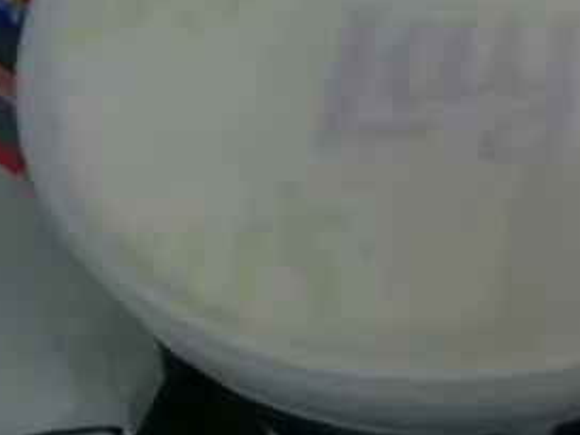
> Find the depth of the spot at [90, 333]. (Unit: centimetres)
122 centimetres
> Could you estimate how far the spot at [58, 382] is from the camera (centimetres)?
120 centimetres
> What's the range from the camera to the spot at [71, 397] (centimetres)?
119 centimetres
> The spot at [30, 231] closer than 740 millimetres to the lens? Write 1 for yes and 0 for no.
0
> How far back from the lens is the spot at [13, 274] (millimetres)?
1280 millimetres
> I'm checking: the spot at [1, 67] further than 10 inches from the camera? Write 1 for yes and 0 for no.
1
